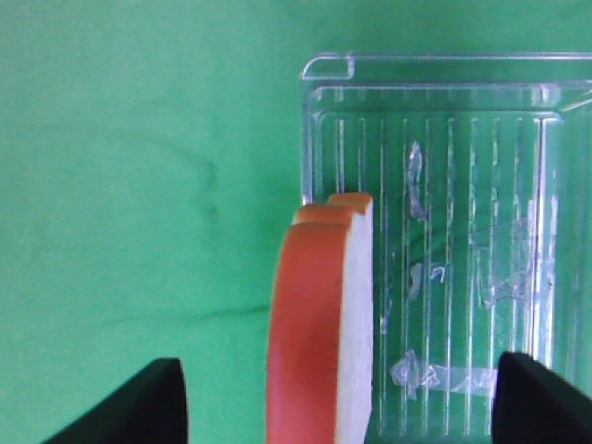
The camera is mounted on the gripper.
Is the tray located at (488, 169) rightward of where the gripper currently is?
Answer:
Yes
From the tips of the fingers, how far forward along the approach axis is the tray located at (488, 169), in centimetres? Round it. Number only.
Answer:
17
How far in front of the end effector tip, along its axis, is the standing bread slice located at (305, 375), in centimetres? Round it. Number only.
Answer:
2
